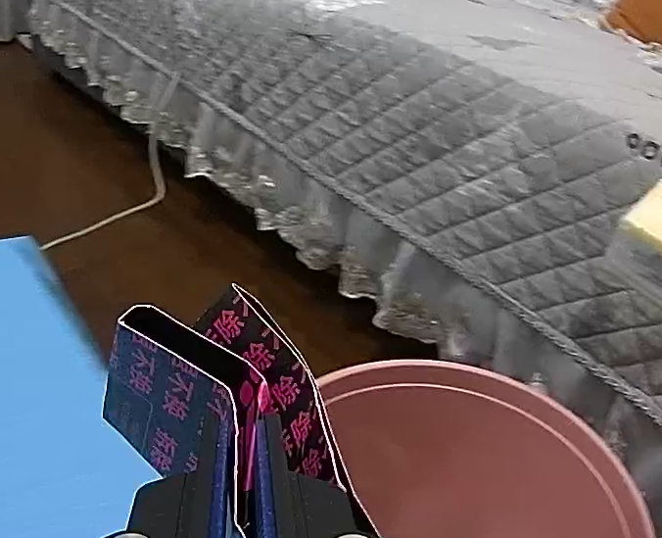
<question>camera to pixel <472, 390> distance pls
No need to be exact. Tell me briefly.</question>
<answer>0.39 m, roughly.</answer>
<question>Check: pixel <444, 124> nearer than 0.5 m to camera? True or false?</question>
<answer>false</answer>
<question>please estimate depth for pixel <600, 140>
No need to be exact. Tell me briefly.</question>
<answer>Roughly 0.50 m from the viewpoint.</answer>
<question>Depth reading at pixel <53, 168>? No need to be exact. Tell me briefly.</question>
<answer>I'd estimate 1.15 m.</answer>
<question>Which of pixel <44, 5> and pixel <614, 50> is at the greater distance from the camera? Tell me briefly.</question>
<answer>That's pixel <44, 5>.</answer>
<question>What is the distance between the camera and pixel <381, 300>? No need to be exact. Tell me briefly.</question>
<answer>Looks like 0.76 m.</answer>
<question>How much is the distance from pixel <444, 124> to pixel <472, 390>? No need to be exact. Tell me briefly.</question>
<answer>Just about 0.32 m.</answer>
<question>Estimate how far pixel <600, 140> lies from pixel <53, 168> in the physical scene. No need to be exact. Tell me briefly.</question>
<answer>I'd say 1.05 m.</answer>
